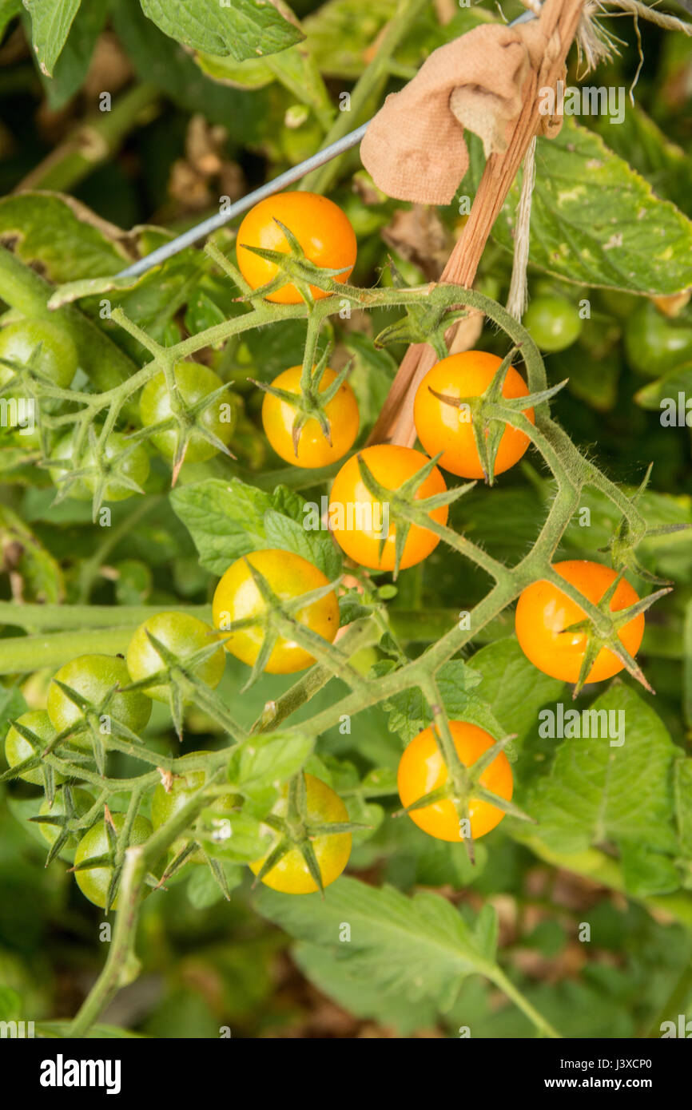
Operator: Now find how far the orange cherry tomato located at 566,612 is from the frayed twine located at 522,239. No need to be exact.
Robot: 8 cm
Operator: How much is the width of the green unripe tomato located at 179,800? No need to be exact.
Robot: 2 cm
